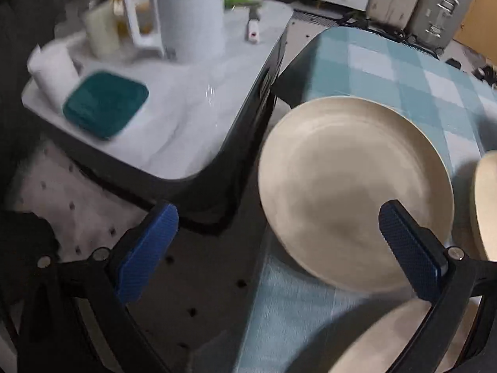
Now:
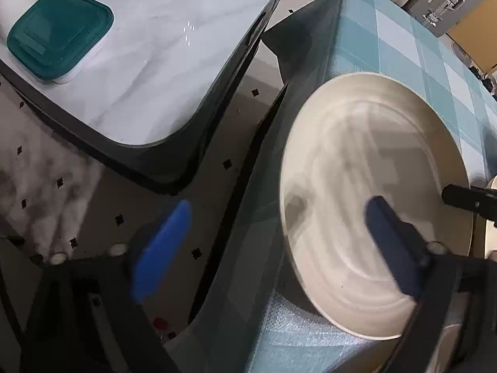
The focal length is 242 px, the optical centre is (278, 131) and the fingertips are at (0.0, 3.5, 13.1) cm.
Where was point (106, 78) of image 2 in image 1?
[148, 134]
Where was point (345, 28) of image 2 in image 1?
[318, 67]
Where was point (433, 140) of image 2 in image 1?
[407, 140]
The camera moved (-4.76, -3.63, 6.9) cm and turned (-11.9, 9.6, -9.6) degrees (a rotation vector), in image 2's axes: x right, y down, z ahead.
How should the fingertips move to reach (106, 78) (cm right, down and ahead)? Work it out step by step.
In image 1: (148, 134)
Lens distortion: too large to triangulate
Estimated depth ≈ 20.8 cm
Right of the camera ≈ -18.6 cm
Down from the camera ≈ -5.8 cm
Offset = (right, down, depth) − fingertips = (-18.6, -5.8, 20.8) − (0.0, 3.5, 13.1) = (-18.6, -9.3, 7.7) cm
Would closing now pinch that exact spot? no
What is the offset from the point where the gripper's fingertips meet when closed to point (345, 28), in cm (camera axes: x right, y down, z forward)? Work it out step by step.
In image 1: (318, 67)
Lens distortion: too large to triangulate
Estimated depth ≈ 23.5 cm
Right of the camera ≈ 7.2 cm
Down from the camera ≈ -11.0 cm
Offset = (right, down, depth) − fingertips = (7.2, -11.0, 23.5) − (0.0, 3.5, 13.1) = (7.2, -14.5, 10.4) cm
Would closing now pinch that exact spot? no
